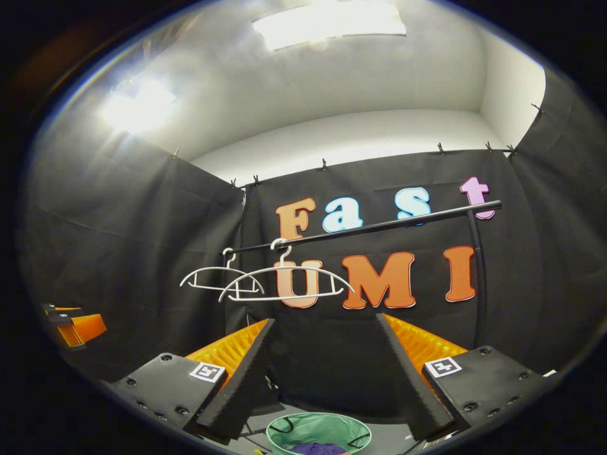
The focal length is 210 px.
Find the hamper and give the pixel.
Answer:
(294, 422)

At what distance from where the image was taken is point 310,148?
2363 millimetres

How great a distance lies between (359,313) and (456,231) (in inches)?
27.88

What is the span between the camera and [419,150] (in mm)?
1183

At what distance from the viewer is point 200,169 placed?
147.0 centimetres

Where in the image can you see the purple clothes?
[320, 448]

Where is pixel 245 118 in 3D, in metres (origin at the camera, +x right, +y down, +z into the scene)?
(-0.827, -1.671, 2.308)

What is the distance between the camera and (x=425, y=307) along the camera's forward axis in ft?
2.58

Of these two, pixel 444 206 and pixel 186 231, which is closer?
pixel 444 206

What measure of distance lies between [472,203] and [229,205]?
1.74 meters

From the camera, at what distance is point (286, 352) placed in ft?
3.48

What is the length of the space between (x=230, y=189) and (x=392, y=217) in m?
1.34

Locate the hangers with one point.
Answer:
[286,284]

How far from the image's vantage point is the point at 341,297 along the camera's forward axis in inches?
40.38

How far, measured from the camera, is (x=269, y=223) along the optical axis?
1490 mm

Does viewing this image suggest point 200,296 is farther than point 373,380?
Yes

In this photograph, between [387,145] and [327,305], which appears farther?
[387,145]

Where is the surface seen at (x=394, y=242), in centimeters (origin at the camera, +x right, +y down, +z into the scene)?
(47.8, 8.8, 98.6)

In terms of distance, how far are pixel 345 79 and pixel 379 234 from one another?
6.768 ft

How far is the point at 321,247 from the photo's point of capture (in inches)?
47.23
